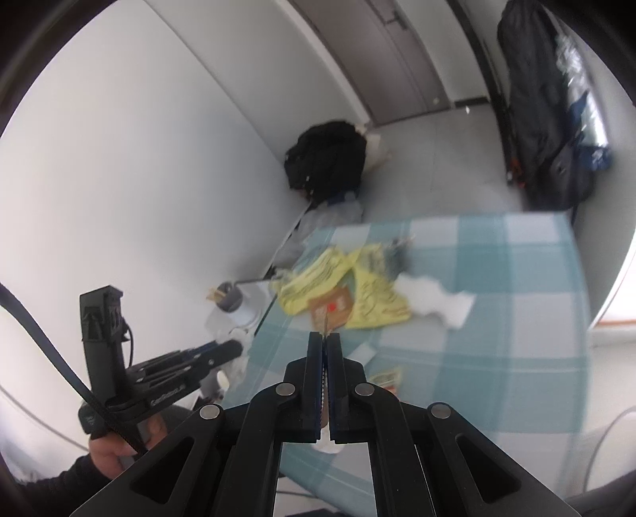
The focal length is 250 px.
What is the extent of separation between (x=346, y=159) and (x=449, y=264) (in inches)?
38.80

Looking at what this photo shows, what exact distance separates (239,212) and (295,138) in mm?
690

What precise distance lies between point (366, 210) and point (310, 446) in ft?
3.85

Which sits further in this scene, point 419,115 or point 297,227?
point 419,115

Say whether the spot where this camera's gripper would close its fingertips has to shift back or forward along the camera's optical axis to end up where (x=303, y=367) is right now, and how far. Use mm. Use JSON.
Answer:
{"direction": "back", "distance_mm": 36}

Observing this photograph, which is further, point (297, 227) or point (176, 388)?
point (297, 227)

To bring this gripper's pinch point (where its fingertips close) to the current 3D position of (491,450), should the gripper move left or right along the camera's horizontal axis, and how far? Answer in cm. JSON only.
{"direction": "right", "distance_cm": 4.5}

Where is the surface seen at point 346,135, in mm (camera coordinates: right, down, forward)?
(111, -734, 1127)

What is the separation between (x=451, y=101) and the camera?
1.62 m

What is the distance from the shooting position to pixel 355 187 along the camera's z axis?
3.762 feet

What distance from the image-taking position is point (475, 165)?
101.5 cm

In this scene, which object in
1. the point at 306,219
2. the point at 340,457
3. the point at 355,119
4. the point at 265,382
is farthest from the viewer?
the point at 355,119

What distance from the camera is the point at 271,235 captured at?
1.24 meters

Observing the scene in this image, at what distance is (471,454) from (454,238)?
0.971 ft

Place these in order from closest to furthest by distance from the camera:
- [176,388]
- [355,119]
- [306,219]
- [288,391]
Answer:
[288,391] → [176,388] → [306,219] → [355,119]

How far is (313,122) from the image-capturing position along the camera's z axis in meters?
1.54

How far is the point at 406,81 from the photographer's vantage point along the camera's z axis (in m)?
1.65

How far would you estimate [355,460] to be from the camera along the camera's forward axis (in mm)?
189

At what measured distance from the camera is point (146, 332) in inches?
29.62

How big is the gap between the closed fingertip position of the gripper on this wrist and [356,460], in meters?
0.16

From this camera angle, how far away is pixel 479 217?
0.29 metres

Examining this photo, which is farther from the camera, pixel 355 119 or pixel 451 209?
pixel 355 119

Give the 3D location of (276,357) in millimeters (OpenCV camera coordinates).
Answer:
(-68, 115, 330)

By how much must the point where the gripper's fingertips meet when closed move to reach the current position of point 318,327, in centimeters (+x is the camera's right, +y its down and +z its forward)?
(-0.9, 3.2, 19.2)

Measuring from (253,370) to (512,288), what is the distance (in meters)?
0.36

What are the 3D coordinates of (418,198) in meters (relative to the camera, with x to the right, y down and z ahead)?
(0.457, -0.379, 1.091)

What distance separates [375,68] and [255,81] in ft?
4.23
